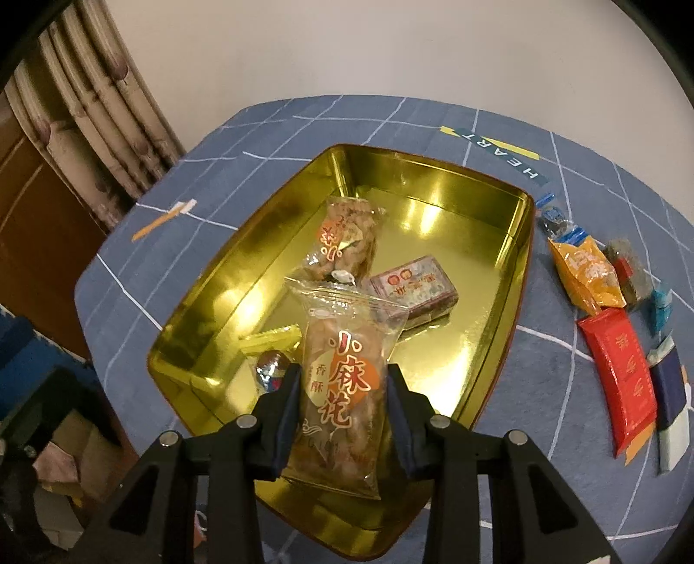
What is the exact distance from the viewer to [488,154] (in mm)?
246

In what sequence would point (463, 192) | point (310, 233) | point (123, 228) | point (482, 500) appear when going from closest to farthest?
point (482, 500)
point (463, 192)
point (310, 233)
point (123, 228)

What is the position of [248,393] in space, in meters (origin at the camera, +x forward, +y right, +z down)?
(0.165, -0.063, 0.063)

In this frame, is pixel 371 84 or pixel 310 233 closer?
pixel 310 233

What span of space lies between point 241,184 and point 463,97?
1.218 feet

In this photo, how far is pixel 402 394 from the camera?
3.70 inches

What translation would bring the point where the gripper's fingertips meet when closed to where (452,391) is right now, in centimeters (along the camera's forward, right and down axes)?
(1.3, 6.5, 1.8)

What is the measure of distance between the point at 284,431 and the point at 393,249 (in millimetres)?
157

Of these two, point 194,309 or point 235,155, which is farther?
point 235,155

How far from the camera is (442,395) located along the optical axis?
143 mm

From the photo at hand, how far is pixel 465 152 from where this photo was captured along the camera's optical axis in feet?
0.824

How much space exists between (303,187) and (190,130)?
0.854 metres

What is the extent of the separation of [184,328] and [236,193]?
7.94 inches

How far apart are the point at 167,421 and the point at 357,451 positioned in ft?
0.549

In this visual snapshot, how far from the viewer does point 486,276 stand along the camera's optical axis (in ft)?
0.568

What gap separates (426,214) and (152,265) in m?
0.303

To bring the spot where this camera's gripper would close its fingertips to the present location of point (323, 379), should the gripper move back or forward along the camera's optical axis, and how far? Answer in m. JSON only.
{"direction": "back", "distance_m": 0.022}

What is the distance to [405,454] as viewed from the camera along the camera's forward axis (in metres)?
0.073

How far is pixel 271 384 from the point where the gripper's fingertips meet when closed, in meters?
0.044

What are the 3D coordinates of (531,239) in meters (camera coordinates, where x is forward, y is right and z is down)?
(0.127, 0.114, -0.036)

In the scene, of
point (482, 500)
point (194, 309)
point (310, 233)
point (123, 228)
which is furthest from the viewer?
point (123, 228)

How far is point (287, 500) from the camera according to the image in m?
0.099

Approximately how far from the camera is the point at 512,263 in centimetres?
17.2

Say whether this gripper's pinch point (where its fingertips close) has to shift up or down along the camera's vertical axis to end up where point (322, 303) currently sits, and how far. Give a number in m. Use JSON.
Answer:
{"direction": "up", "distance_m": 0.035}

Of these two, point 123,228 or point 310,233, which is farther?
point 123,228

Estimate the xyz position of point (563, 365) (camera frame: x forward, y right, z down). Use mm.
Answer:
(129, 149, 44)

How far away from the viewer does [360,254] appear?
0.611 ft
